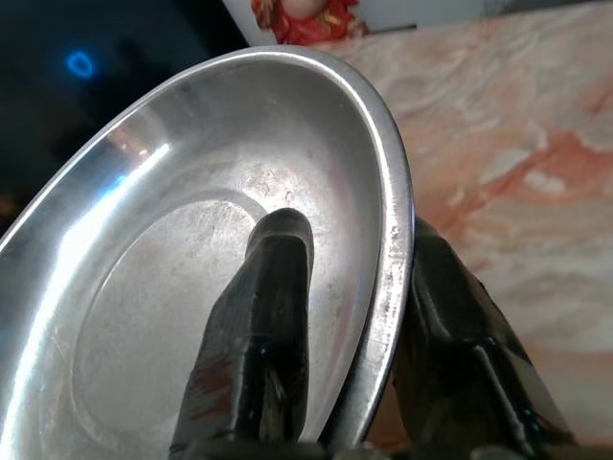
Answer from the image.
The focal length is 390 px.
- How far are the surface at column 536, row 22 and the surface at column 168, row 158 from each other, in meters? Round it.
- 0.34 meters
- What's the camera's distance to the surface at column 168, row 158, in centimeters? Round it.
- 19 centimeters
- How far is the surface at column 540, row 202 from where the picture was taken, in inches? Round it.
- 8 inches
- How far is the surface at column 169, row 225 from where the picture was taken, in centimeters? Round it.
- 18 centimeters
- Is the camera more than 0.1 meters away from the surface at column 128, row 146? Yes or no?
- yes
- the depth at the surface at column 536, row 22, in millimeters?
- 336 millimeters
